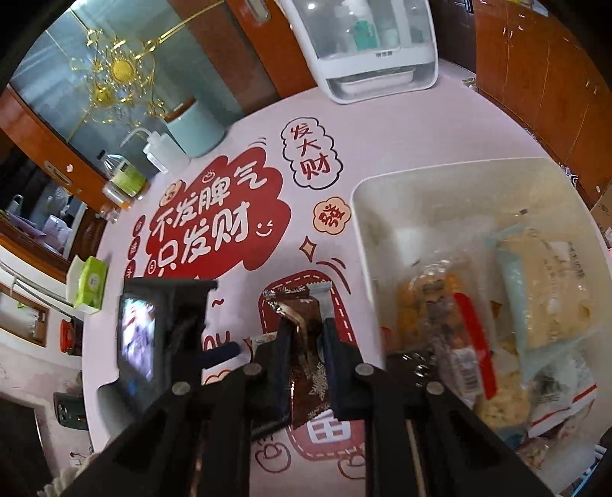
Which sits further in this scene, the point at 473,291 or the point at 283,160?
the point at 283,160

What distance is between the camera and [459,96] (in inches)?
12.07

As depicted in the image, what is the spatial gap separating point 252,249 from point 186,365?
8.49 inches

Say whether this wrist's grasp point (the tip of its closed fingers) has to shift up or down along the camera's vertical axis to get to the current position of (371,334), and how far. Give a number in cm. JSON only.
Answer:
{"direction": "down", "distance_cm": 3.3}

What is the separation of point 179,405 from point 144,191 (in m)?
0.692

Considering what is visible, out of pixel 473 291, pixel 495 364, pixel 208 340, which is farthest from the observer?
pixel 208 340

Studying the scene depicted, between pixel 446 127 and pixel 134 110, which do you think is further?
pixel 134 110

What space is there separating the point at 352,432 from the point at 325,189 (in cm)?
29.4

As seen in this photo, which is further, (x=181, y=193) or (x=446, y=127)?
(x=181, y=193)

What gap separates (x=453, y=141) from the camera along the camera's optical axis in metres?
0.271

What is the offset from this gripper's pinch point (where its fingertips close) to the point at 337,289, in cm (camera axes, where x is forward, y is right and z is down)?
(11.8, 3.1, -0.8)

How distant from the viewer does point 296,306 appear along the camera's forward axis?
117 mm

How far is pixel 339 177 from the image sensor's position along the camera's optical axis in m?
0.309

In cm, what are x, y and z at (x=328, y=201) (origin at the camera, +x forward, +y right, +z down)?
(29.8, 2.9, -8.1)

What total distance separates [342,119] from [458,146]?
21.2 cm

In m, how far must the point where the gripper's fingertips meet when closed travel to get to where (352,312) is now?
0.112

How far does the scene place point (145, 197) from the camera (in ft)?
1.733

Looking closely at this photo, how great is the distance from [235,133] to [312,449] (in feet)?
1.980

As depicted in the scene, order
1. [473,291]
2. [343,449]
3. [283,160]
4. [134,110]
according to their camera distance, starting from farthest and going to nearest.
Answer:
[134,110], [283,160], [343,449], [473,291]

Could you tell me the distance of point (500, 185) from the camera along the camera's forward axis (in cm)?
17.1

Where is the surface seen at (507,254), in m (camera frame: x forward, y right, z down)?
(0.148, 0.175, -0.008)

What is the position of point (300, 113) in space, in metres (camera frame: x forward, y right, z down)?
(0.421, -0.012, -0.316)

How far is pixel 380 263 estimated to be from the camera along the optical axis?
0.743 feet

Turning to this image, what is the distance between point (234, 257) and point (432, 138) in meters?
0.347

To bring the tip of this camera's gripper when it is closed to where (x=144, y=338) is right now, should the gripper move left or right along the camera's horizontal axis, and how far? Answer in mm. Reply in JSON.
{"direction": "left", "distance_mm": 93}

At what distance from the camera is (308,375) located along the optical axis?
0.108m

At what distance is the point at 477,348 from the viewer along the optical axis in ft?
0.405
